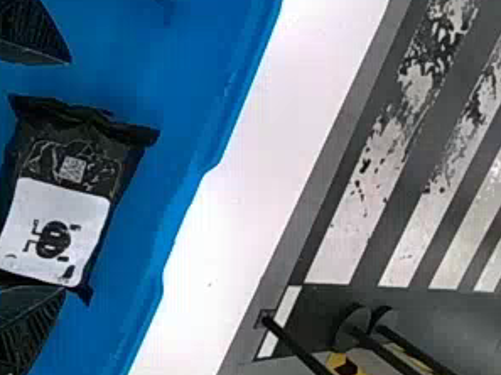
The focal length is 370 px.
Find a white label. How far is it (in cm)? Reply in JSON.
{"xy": [56, 218], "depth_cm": 21.6}
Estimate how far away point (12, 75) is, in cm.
21.3
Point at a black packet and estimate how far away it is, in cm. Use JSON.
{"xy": [75, 152], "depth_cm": 21.7}
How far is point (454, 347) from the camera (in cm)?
346.5
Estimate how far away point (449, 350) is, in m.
3.423
